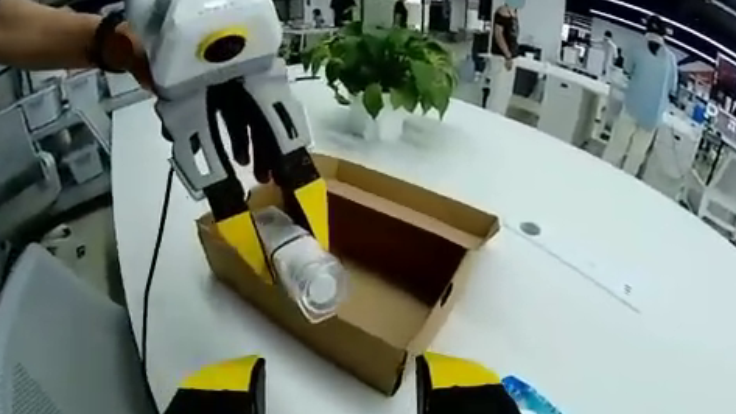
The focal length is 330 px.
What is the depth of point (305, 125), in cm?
19.5
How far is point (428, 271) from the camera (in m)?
0.38
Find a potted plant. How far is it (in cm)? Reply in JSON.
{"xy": [391, 72], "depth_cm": 66.4}
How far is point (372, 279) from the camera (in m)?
0.42
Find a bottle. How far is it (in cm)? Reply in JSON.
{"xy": [308, 271], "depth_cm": 15.6}
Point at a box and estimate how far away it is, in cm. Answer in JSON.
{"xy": [405, 240], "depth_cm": 38.8}
